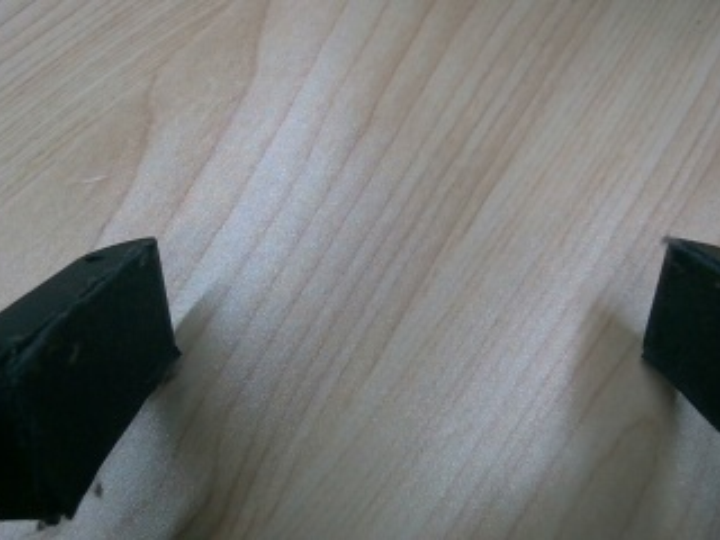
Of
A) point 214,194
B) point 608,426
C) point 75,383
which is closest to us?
point 75,383

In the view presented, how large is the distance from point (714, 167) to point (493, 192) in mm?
65

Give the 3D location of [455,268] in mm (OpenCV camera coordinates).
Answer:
(25, 0, 129)

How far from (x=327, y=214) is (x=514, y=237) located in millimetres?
51

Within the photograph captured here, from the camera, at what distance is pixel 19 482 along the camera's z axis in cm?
6.1

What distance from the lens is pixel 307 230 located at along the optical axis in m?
0.13

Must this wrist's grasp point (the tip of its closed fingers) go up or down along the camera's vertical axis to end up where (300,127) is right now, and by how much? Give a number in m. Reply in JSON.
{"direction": "up", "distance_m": 0.044}

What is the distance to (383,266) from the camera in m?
0.13

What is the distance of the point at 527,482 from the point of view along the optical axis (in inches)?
4.49

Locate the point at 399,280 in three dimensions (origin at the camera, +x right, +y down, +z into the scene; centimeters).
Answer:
(1.0, 0.3, 12.8)

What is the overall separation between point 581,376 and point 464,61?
0.321ft

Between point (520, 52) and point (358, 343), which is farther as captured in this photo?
point (520, 52)

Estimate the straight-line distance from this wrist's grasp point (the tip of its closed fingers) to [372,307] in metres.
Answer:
0.02

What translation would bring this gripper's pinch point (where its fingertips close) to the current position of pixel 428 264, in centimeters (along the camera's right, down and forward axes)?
(0.5, -0.4, 1.8)

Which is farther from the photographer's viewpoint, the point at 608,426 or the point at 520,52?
the point at 520,52

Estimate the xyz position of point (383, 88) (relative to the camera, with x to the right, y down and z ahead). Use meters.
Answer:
(0.007, -0.054, 0.146)

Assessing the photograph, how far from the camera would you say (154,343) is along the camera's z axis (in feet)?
0.29

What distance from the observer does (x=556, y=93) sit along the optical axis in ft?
0.47

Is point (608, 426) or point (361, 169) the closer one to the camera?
point (608, 426)

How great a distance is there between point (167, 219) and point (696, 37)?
17.1 centimetres

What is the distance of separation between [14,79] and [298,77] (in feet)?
0.28

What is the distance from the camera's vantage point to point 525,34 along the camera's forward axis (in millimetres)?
152

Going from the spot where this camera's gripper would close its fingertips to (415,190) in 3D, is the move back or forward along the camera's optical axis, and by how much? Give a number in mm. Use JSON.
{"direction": "forward", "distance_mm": 24}

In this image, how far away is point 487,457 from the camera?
116mm

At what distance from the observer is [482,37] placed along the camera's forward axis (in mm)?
151

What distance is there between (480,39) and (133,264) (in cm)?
12.5

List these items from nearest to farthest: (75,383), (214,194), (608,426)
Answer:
(75,383) < (608,426) < (214,194)
